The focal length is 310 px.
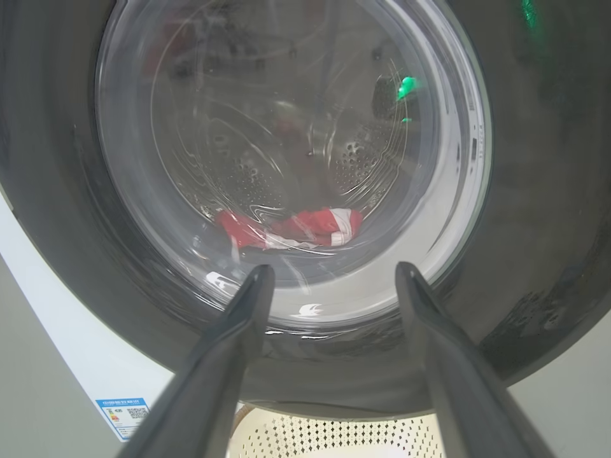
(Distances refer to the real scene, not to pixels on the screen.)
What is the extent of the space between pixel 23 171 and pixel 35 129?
0.035 meters

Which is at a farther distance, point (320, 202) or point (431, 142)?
point (320, 202)

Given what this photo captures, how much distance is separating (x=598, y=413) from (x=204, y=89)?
0.821 m

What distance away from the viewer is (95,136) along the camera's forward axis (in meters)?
0.296

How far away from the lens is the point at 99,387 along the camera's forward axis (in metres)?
0.436

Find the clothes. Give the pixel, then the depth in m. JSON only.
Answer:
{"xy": [301, 229], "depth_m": 0.404}

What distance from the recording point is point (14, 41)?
228mm

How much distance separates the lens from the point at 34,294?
36.1 centimetres

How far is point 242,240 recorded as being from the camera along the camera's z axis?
1.295 feet

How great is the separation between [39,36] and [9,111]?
59mm

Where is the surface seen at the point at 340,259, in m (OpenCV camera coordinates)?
(0.044, 0.038, 0.378)

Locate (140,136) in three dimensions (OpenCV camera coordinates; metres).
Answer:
(-0.158, -0.089, 0.316)

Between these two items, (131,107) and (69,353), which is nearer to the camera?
(131,107)

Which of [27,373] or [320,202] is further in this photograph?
[27,373]

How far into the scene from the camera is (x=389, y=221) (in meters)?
0.360

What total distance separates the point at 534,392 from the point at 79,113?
0.808m

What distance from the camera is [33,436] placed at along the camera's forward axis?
541 millimetres

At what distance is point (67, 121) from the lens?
0.901 feet
